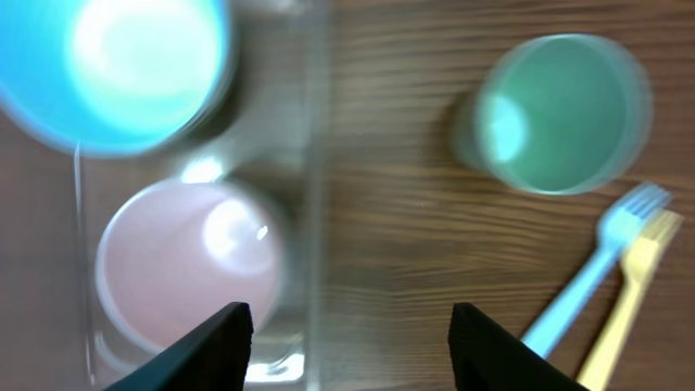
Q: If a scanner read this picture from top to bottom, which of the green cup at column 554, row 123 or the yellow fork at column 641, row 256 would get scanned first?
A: the green cup
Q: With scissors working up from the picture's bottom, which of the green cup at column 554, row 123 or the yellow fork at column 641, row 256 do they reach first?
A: the yellow fork
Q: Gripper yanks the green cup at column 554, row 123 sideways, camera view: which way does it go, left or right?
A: left
